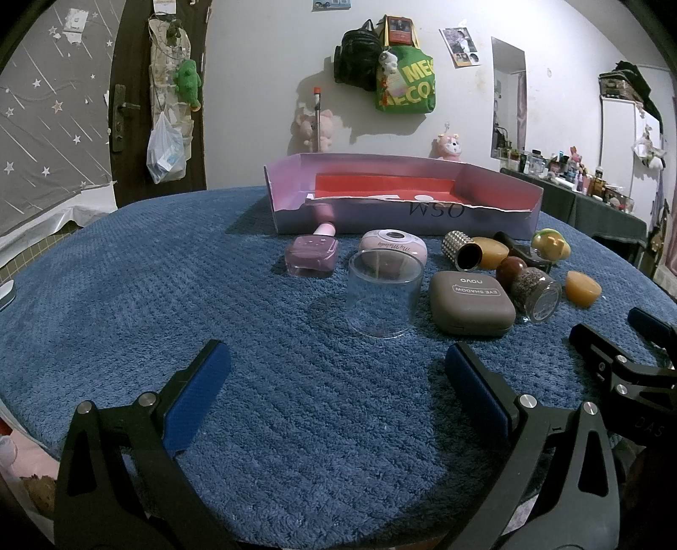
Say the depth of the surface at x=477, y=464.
0.063 meters
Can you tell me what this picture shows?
A black gripper with blue pads reaches over a blue textured cloth holding a clear cup, a purple bottle, a taupe case, other small items and an open pink-purple box, in a room with bags hanging on the wall.
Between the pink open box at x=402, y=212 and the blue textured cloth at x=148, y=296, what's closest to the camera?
The blue textured cloth
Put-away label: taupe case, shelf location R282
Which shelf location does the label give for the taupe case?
R282
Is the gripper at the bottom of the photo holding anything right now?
No, nothing
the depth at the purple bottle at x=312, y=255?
0.176 meters
